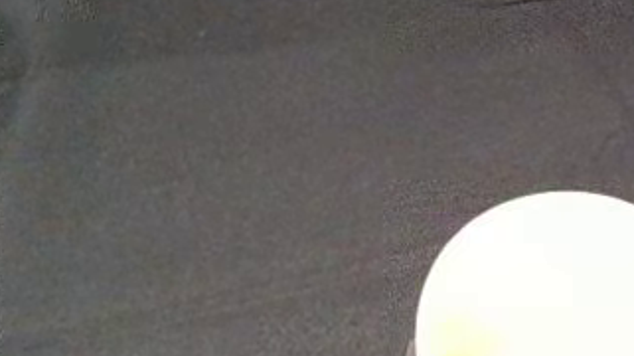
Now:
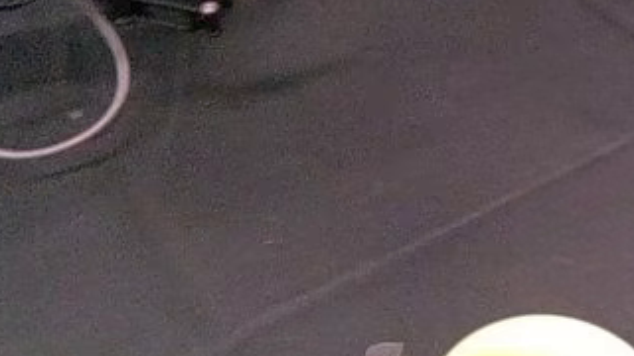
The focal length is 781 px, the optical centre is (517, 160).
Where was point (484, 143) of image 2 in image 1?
out of view
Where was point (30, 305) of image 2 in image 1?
[494, 117]
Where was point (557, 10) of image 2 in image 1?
out of view
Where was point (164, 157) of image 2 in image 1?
[620, 4]
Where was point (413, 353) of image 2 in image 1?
out of view
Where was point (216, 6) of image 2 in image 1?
out of view
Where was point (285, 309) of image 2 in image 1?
out of view
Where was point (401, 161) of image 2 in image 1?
out of view
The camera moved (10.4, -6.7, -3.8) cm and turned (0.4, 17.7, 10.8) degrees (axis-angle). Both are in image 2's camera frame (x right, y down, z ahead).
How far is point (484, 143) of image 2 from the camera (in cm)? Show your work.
In image 1: out of view, so can't triangulate
Depth by eye ≈ 41.9 cm
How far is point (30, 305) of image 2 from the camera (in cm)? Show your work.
In image 1: (494, 117)
Lens distortion: small
Corrected for the turn = (494, 117) rotated by (-0.4, -17.7, -10.8) degrees = (236, 149)
Parallax in x = 236 − 30 = 206 px
Pixels from centre = 236 − 517 = -281 px
Depth = (focal length × move right − pixels from centre × move ahead) / parallax = (781 × 10.4 − (-281) × (-3.8)) / 206 = (8122.4 − 1067.8) / 206 = 7054.6 / 206 = 34.2 cm
